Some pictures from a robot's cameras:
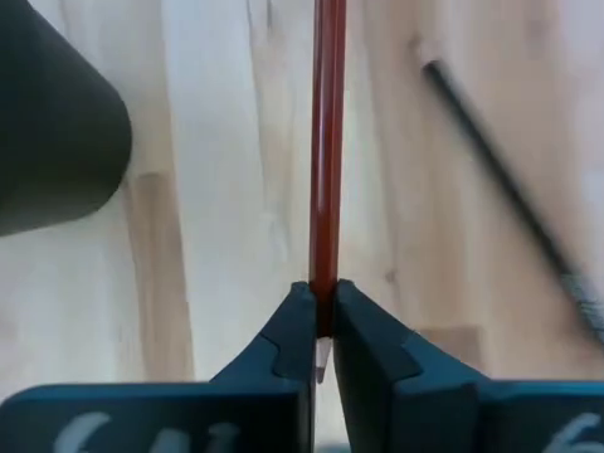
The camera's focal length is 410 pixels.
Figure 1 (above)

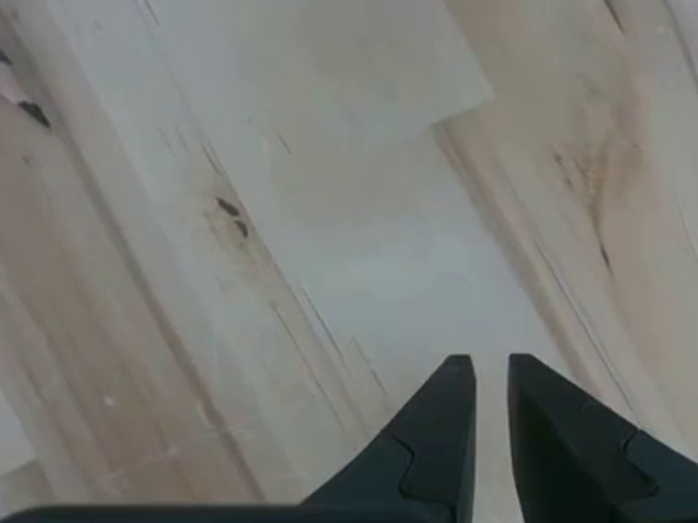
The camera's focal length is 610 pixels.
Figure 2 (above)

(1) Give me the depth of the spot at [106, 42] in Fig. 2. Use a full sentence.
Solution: The spot at [106, 42] in Fig. 2 has a depth from the camera of 15.1 centimeters.
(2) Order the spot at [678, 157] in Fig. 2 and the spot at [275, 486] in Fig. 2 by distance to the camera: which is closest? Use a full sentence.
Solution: Of the spot at [275, 486] in Fig. 2 and the spot at [678, 157] in Fig. 2, the one nearer the lens is the spot at [275, 486] in Fig. 2.
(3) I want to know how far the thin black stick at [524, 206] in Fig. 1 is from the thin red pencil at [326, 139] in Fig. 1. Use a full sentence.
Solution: The Euclidean distance from the thin black stick at [524, 206] in Fig. 1 to the thin red pencil at [326, 139] in Fig. 1 measures 12.1 centimeters.
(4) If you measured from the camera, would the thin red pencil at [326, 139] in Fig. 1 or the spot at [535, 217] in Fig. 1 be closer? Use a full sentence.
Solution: Depth-wise, of the thin red pencil at [326, 139] in Fig. 1 and the spot at [535, 217] in Fig. 1, the nearer is the thin red pencil at [326, 139] in Fig. 1.
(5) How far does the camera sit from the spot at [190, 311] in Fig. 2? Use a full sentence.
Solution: Seen from the camera, the spot at [190, 311] in Fig. 2 lies at a depth of 14.2 centimeters.
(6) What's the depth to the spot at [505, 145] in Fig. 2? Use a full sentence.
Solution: Seen from the camera, the spot at [505, 145] in Fig. 2 lies at a depth of 15.5 centimeters.
